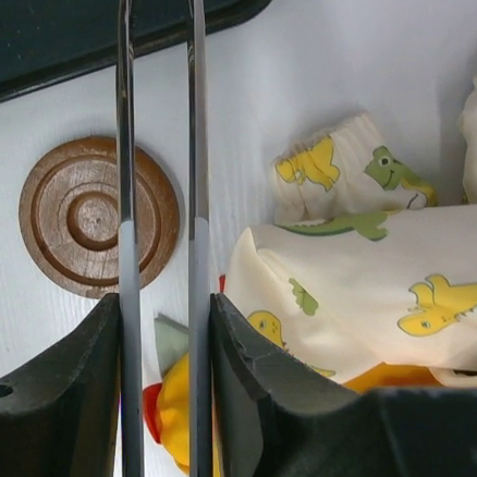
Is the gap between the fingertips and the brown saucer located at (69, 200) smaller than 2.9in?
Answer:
No.
